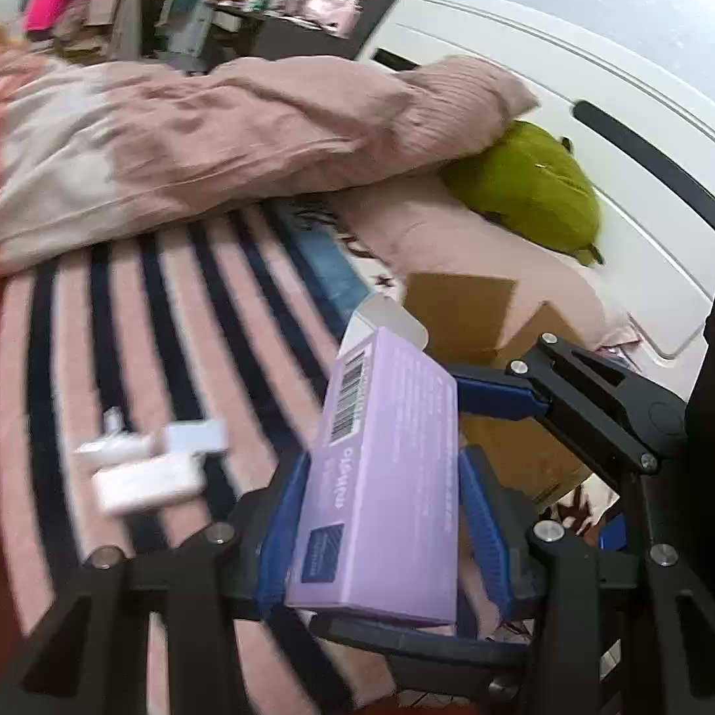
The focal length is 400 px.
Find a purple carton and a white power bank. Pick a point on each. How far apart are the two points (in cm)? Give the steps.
Purple carton: at (386, 485), depth ≈ 9.5 cm
White power bank: at (149, 485), depth ≈ 23.5 cm
Offset across the image ≈ 17.4 cm
Depth offset = 23.5 - 9.5 = 14.0 cm
Straight-line distance = √(offset across the image² + depth offset²) = √(17.4² + 14.0²) = 22.3 cm
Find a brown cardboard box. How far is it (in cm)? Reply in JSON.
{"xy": [464, 314], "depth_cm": 34.3}
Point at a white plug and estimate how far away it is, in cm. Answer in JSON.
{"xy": [113, 445], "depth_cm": 24.6}
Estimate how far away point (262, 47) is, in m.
1.055
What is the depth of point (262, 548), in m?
0.077
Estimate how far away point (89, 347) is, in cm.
31.0
